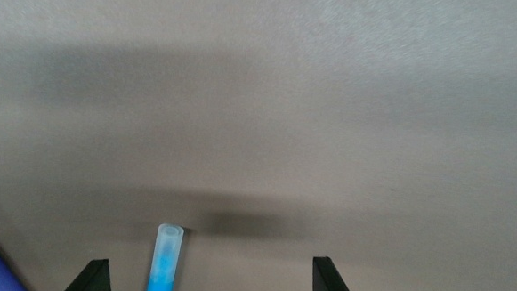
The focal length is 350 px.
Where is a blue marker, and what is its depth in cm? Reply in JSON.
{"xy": [170, 234], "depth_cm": 21.0}
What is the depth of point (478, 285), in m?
0.218
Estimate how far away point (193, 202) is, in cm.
21.0
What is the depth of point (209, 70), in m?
0.190
